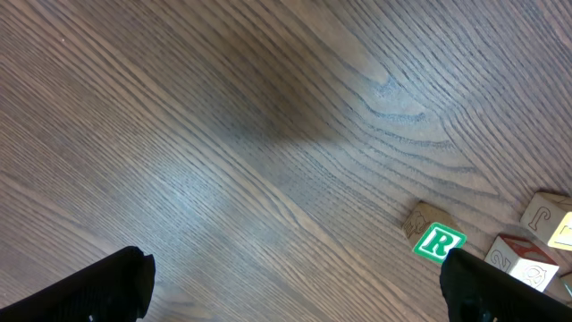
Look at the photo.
distance from fingertips to the green-bordered cube @ x=433, y=233 (cm)? Answer in a sentence.
That's about 16.3 centimetres.
